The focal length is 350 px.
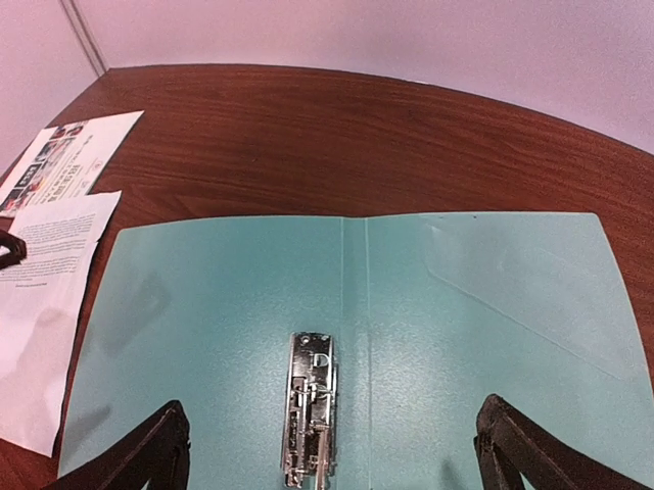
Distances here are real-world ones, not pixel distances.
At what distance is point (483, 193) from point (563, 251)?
92 mm

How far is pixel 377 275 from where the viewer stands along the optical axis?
264 millimetres

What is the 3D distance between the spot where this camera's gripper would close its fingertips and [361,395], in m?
0.133

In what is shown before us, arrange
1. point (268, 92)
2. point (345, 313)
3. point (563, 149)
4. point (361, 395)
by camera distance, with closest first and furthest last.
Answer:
1. point (361, 395)
2. point (345, 313)
3. point (563, 149)
4. point (268, 92)

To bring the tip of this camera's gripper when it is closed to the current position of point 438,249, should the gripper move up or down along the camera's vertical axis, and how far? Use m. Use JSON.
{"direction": "up", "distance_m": 0.048}

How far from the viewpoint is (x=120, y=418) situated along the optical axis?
0.705 ft

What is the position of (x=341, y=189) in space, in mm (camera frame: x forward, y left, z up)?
(318, -12, 50)

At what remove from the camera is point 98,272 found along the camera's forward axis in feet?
0.974

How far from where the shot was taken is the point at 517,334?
0.224 meters

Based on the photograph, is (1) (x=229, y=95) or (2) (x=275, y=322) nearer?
(2) (x=275, y=322)

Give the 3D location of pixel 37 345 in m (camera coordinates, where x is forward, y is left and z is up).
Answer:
(0.254, 0.291, -0.102)

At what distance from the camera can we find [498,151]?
33.0 centimetres

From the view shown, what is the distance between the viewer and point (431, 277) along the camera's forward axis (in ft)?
0.846

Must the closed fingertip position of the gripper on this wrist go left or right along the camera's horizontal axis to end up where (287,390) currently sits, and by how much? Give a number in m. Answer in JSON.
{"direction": "left", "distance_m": 0.028}

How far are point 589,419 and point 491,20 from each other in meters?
0.405

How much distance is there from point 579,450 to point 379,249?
221 millimetres

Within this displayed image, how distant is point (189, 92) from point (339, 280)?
15.43 inches

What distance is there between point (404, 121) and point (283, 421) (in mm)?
319

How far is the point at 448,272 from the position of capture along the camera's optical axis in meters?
0.259

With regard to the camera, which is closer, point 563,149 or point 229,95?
point 563,149

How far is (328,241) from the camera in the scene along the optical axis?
28.6 centimetres

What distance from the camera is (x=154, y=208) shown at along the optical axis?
333mm

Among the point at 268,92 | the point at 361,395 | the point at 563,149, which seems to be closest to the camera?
the point at 361,395

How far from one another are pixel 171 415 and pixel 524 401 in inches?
8.65

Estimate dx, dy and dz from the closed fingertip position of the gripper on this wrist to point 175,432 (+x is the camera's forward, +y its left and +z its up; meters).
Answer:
(-0.009, 0.045, -0.002)

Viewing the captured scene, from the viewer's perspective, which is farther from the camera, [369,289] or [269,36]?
[269,36]

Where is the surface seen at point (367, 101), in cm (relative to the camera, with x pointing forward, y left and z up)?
(39.5, -4.7, 17.1)
